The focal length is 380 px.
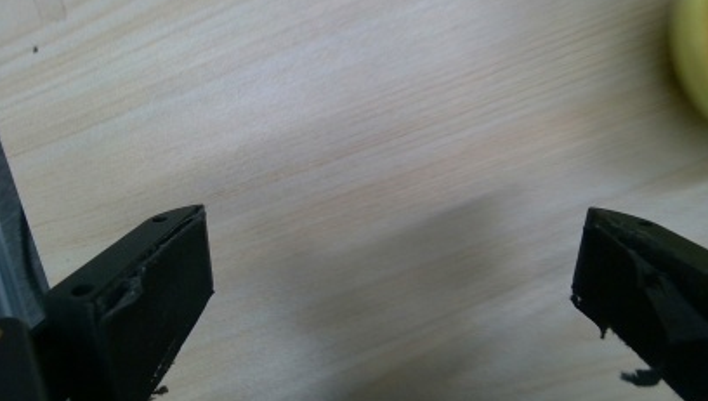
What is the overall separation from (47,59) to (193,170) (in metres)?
0.065

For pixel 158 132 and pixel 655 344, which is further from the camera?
pixel 158 132

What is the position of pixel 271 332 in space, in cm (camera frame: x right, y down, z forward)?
(-2.7, 4.4, 12.5)

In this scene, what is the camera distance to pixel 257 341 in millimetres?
125

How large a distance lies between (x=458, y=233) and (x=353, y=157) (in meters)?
0.043

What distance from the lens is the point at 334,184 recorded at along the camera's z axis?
4.92 inches

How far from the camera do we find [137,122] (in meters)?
0.129

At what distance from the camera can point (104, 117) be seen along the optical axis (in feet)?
0.424

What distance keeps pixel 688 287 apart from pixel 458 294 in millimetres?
65

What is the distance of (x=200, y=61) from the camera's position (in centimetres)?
12.8

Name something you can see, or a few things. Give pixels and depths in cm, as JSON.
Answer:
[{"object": "toy", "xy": [701, 51], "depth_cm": 10.1}]

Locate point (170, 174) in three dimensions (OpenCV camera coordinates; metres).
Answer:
(-0.062, -0.009, 0.128)

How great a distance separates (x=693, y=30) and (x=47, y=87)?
20.2cm

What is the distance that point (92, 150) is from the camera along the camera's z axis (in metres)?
0.129

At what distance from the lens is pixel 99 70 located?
0.130m

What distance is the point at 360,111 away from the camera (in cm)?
12.5

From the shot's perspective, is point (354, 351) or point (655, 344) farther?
point (354, 351)
